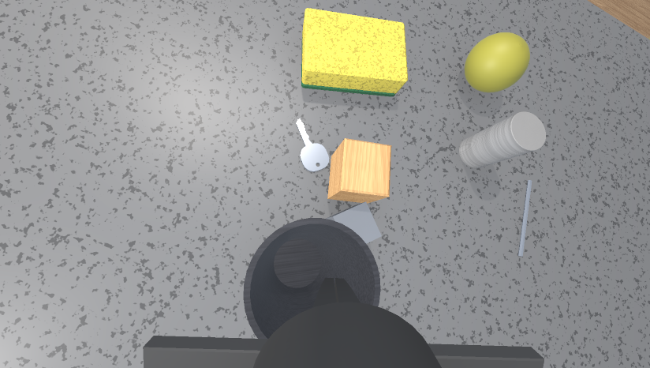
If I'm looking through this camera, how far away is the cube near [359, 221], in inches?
8.3 inches

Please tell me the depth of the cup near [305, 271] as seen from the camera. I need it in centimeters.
22.1 centimeters

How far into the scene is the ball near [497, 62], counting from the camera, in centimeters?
24.7 centimeters

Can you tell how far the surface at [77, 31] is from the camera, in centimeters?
22.5 centimeters

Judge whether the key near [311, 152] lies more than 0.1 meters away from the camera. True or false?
True

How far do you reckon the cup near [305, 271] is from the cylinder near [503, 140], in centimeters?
20.5 centimeters

